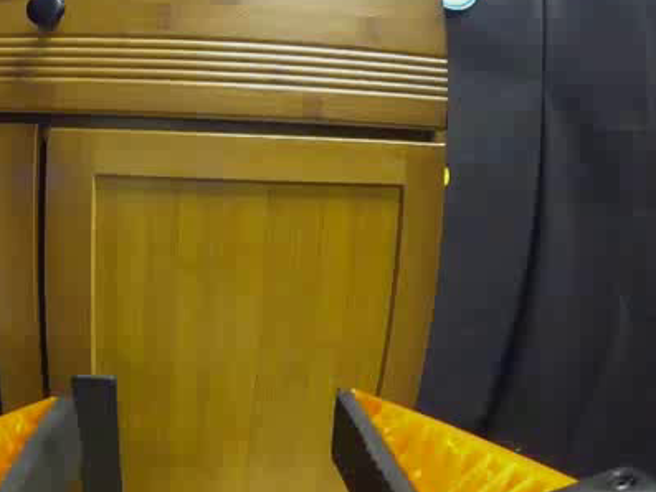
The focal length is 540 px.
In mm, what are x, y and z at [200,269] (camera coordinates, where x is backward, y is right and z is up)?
(-337, -82, -19)

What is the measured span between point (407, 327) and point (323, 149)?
0.158 meters

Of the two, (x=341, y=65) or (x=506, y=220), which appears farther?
(x=506, y=220)

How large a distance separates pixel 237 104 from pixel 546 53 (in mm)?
988

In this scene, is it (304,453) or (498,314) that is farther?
(498,314)

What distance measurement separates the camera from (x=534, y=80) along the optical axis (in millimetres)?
1019

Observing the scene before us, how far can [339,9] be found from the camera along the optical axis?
321 millimetres

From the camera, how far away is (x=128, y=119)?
30.5 centimetres

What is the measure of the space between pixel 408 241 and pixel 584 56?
90.6 centimetres

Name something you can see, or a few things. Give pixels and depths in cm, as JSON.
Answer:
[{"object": "shoe cabinet", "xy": [98, 52], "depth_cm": 28.6}]

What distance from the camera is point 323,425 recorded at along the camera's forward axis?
0.390 metres

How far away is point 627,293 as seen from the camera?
0.948m

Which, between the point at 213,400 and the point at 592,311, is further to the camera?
the point at 592,311

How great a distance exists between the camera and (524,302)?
3.623 feet

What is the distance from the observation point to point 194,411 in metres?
0.361

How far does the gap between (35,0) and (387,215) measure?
282 mm

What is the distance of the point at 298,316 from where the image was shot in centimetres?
36.2

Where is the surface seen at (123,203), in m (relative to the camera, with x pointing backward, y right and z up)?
(-0.314, -0.128, 0.028)
